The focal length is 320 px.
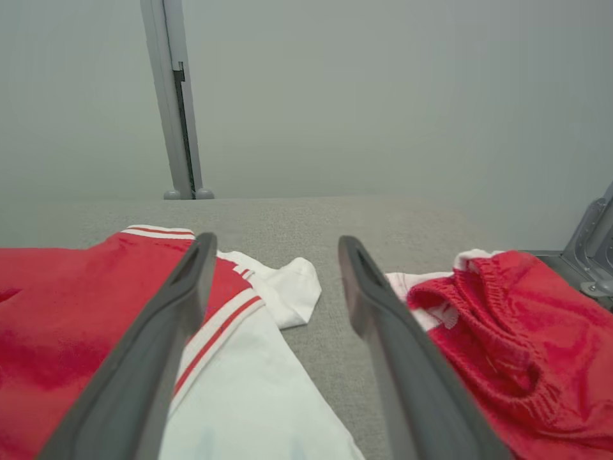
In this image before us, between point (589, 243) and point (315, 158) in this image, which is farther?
point (589, 243)

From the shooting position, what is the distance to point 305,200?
41.9cm

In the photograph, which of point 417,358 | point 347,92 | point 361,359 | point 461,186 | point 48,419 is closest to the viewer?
point 417,358

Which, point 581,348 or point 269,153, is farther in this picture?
point 269,153

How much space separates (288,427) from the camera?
6.72 inches

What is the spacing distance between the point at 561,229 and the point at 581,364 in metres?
0.754

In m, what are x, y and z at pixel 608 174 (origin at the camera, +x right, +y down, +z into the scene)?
(0.677, -0.125, 0.729)

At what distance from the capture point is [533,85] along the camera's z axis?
621 mm

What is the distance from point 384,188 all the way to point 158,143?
1.621 feet

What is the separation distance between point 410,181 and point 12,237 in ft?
2.267

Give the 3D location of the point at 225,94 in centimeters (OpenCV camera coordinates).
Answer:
(-15.7, -26.3, 59.3)

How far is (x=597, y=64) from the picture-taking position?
23.89 inches

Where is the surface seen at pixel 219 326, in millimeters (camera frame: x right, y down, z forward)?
(-55, 61, 195)

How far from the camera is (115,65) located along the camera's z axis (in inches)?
21.07

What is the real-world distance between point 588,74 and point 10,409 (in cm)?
92.4

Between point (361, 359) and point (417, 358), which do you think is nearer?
point (417, 358)

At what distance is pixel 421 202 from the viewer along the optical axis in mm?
434

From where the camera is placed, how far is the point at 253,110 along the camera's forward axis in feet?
2.011

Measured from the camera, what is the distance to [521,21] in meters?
0.564

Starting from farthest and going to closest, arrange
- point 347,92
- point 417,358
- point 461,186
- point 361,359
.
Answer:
point 461,186 > point 347,92 > point 361,359 > point 417,358

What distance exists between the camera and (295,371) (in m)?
0.194

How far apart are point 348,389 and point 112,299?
16.2cm

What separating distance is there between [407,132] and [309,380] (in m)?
0.586
